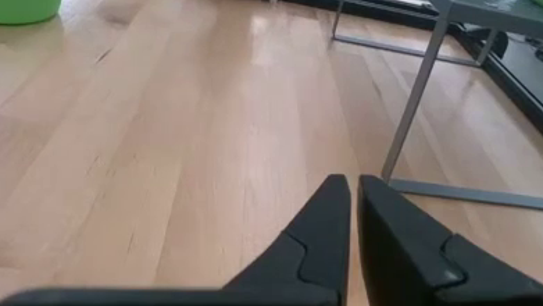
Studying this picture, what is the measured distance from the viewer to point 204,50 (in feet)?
1.730

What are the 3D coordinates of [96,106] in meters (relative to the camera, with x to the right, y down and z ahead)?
(-0.150, -0.041, 0.396)

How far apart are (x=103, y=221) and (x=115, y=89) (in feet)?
0.555

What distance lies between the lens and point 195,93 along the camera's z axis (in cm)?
44.6

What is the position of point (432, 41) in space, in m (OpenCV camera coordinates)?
(0.114, -0.079, 0.307)

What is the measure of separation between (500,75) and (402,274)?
67.4 cm

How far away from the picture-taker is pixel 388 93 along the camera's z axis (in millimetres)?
530

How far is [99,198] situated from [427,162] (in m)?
0.292

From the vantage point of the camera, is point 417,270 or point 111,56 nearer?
point 417,270

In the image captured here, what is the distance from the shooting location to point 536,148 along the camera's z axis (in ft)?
1.650

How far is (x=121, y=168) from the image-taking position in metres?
0.337

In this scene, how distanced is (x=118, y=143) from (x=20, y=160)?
0.219 ft

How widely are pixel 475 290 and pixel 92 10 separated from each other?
59.5 cm

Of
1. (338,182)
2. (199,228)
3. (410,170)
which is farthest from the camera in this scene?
(410,170)

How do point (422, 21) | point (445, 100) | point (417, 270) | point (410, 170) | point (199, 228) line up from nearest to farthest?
1. point (417, 270)
2. point (199, 228)
3. point (410, 170)
4. point (445, 100)
5. point (422, 21)

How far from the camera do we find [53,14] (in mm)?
511

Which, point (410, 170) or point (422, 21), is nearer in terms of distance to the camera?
point (410, 170)

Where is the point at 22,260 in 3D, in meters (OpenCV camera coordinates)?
(-0.137, 0.059, 0.263)

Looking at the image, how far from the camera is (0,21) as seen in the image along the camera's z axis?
1.571 ft

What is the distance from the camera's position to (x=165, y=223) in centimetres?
30.3

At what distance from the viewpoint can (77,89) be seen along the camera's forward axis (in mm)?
411

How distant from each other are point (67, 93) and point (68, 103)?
0.016 m

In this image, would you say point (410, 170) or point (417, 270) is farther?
point (410, 170)
